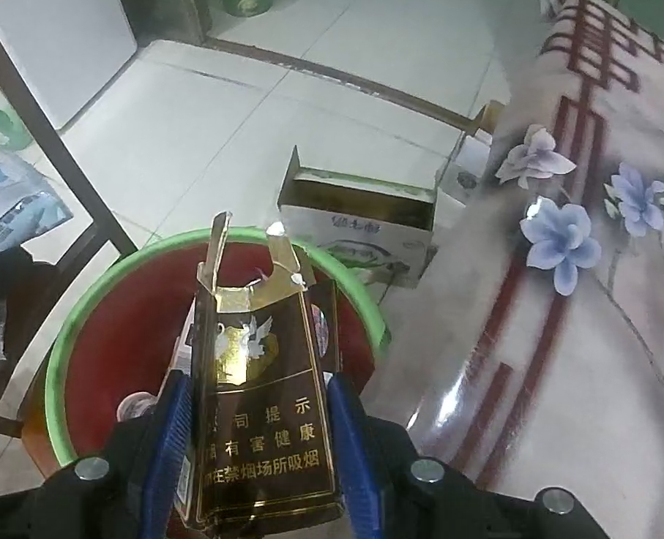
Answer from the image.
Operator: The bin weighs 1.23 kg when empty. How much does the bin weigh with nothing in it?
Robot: The bin weighs 1.23 kg when empty.
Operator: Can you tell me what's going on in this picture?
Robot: A gripper holds an opened, dark cigarette pack over a round bin on a tiled floor, beside a table with a flowery cover.
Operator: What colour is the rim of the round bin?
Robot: Light green
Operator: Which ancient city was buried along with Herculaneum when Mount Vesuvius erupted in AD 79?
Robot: Pompeii
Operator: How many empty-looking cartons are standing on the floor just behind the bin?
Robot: There is one open carton on the floor behind the bin.
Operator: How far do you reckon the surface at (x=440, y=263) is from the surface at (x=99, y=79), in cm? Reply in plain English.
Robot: About 154.7 centimeters.
